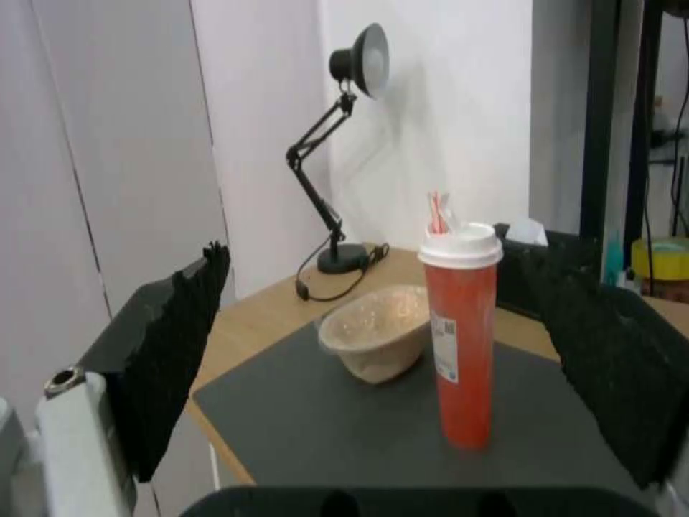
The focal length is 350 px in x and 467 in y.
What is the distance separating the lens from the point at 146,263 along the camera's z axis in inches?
43.65

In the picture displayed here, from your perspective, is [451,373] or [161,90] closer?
[451,373]

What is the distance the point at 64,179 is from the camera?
948 millimetres

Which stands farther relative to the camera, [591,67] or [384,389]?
[591,67]

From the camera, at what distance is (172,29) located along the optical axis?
1079 mm

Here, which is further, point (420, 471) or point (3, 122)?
point (3, 122)

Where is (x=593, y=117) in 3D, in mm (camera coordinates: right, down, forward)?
(544, -234, 755)

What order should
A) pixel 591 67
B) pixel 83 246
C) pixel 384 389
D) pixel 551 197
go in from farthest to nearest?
1. pixel 83 246
2. pixel 551 197
3. pixel 591 67
4. pixel 384 389

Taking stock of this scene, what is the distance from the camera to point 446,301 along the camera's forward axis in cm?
36.9

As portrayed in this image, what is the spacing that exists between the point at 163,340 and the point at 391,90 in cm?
102.3

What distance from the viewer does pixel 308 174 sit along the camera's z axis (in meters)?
1.261

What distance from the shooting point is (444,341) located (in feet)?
1.263

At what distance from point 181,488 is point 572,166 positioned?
4.654 feet

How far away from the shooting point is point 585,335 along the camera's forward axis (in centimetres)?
9.1

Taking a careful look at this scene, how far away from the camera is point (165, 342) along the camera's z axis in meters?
0.081

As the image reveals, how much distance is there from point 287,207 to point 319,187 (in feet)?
0.431

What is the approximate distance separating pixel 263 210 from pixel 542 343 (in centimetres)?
97.0

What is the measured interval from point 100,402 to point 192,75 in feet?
4.104

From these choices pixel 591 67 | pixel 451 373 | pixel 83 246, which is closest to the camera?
pixel 451 373

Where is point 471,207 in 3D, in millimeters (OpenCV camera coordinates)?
(319, -99, 880)

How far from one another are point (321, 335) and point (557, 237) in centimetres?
47.8

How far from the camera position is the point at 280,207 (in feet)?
4.206

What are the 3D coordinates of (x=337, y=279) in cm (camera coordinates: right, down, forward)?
(-2.1, 3.9, 90.0)
